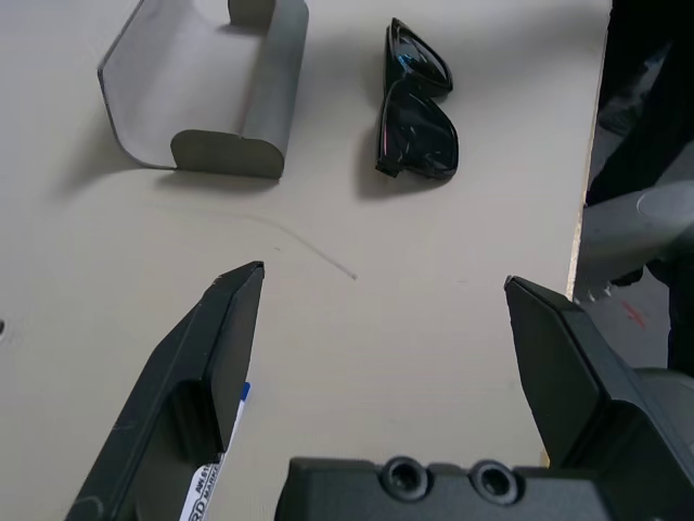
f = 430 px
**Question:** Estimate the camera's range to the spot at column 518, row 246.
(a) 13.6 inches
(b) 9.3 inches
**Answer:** b

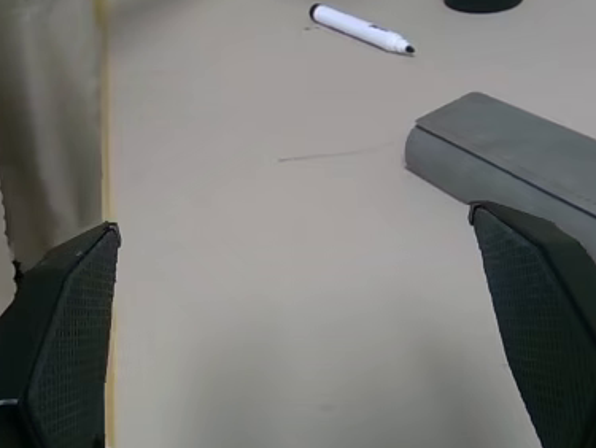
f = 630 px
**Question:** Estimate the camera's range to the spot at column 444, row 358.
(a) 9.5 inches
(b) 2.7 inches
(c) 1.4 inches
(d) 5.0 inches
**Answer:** a

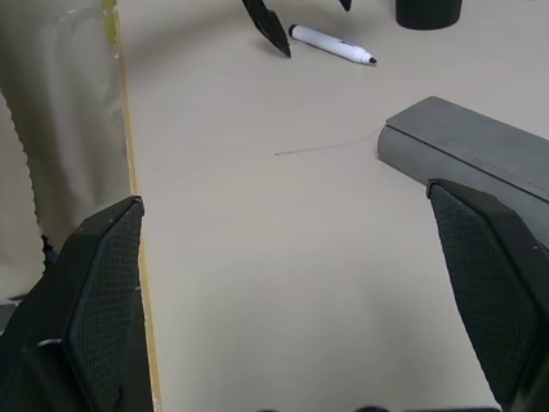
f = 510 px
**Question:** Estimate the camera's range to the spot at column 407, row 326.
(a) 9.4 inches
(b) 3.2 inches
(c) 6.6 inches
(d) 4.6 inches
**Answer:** a

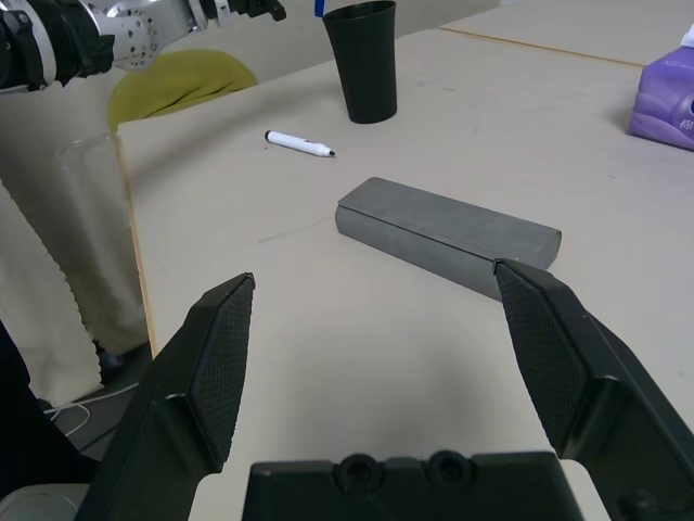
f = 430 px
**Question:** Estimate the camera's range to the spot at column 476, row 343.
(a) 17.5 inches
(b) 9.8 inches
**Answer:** b

